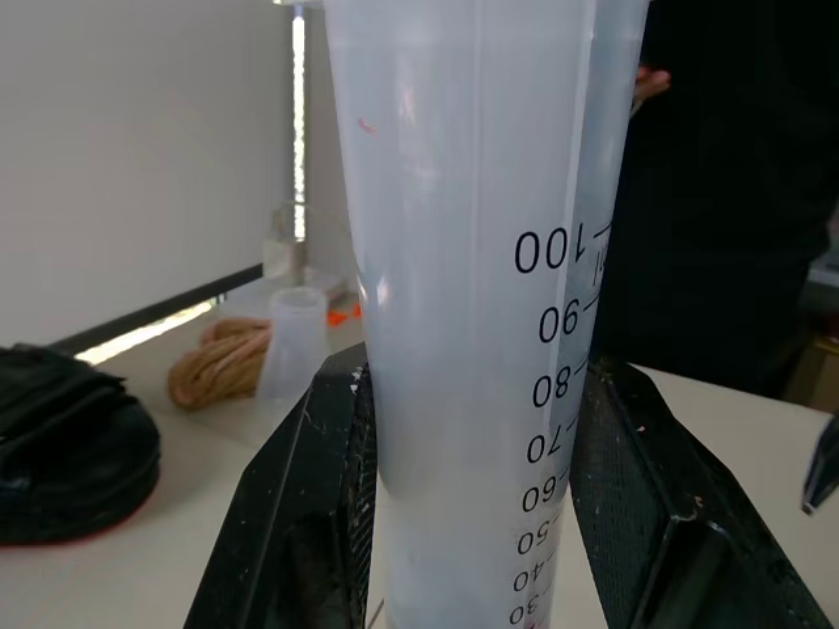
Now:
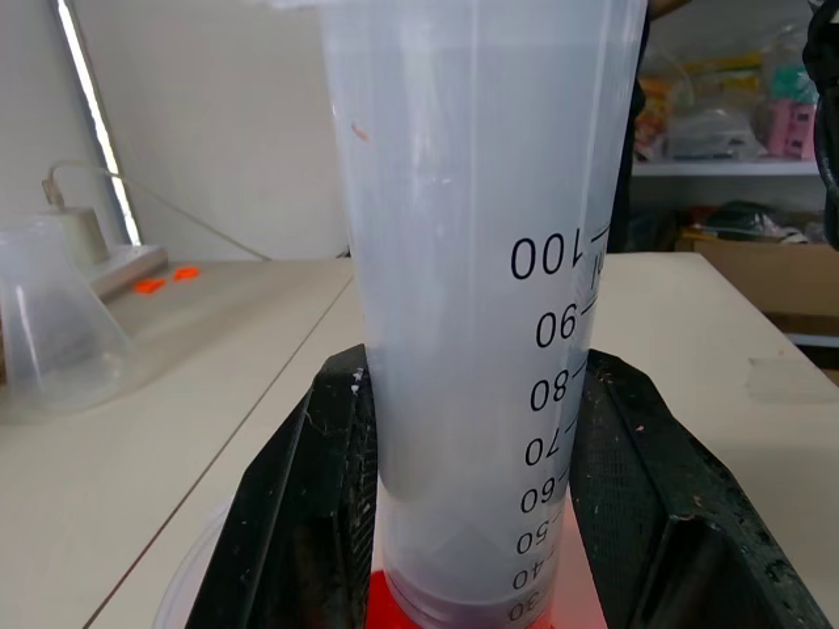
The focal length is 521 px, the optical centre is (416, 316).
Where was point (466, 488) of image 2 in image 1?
moved
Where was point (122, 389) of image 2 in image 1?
hidden
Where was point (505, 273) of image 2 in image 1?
moved
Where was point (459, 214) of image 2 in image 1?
moved
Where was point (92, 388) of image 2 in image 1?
hidden
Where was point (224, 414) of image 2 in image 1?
hidden
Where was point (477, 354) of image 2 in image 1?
moved
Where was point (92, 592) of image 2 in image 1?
out of view
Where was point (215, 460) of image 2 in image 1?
hidden
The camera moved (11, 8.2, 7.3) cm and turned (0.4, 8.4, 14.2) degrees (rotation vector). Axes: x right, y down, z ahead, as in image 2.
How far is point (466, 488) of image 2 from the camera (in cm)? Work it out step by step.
Match in image 1: it moved, so can't triangulate
Depth by eye ≈ 8.0 cm
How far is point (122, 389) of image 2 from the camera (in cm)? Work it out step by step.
Match in image 1: hidden, so can't triangulate
Depth by eye ≈ 39.3 cm
